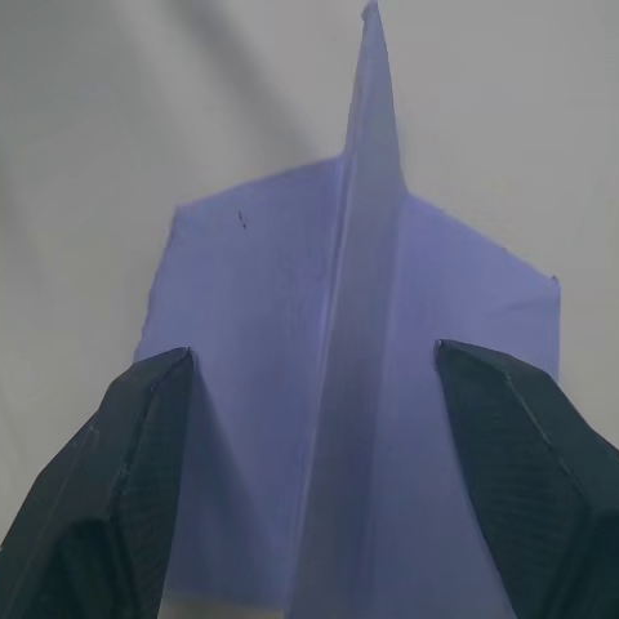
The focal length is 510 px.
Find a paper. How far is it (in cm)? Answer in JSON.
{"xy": [310, 283], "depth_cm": 10.3}
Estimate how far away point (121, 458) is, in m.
0.06
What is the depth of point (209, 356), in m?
0.10
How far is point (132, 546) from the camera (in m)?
0.06
